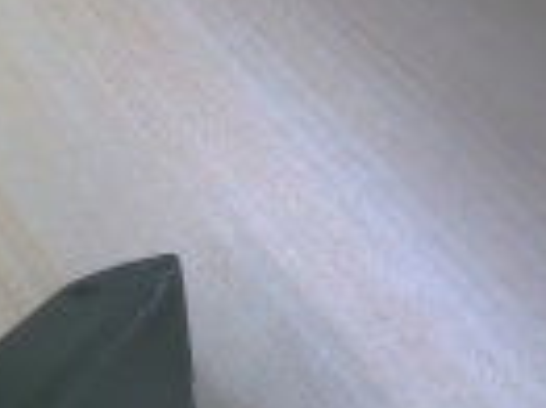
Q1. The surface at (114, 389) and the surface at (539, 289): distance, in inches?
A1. That's roughly 2.1 inches.

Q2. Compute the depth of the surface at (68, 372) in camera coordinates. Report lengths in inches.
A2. Roughly 2.8 inches.

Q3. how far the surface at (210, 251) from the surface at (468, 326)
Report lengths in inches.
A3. Estimated: 1.4 inches.

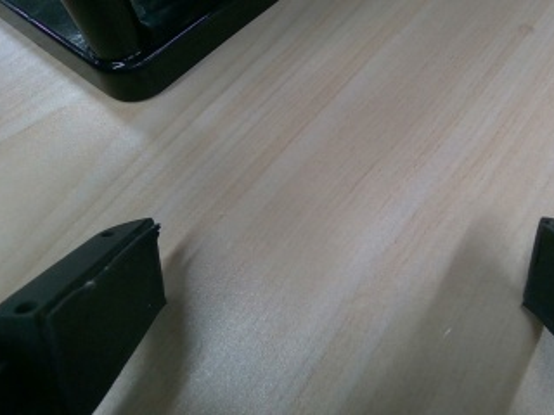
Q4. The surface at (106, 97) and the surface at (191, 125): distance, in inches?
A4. That's roughly 1.3 inches.

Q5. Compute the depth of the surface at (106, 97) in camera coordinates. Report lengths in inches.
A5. Roughly 5.1 inches.

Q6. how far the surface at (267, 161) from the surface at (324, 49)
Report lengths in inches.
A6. Estimated: 2.1 inches.

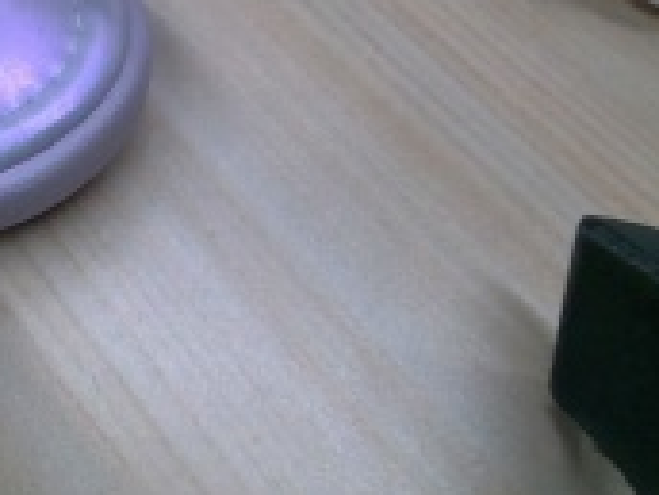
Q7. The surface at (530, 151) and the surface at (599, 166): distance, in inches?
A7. That's roughly 0.4 inches.

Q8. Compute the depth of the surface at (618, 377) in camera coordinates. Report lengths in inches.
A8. Roughly 3.4 inches.

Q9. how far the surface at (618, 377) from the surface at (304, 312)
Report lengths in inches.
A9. Estimated: 1.4 inches.

